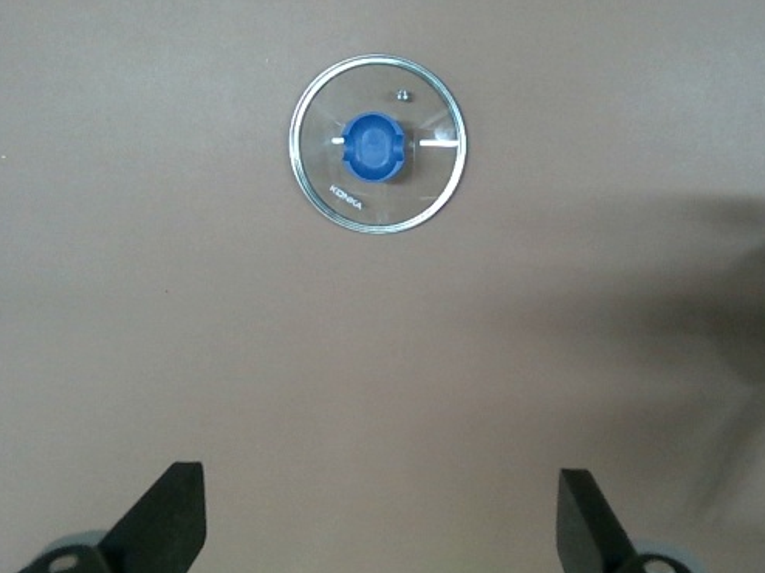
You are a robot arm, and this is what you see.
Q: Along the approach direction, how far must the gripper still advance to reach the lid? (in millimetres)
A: 387 millimeters
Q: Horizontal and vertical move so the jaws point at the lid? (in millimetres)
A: 26 millimeters left; 145 millimeters up
